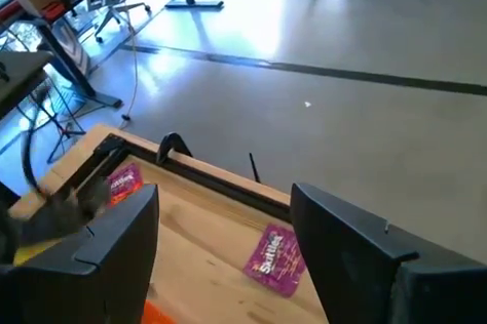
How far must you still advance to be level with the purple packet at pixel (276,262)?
Around 27.4 cm to go.
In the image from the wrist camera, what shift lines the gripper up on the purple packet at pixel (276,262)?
9.3 cm to the right and 26.2 cm down, roughly.
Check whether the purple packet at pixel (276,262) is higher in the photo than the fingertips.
No.
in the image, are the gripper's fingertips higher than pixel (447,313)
Yes.
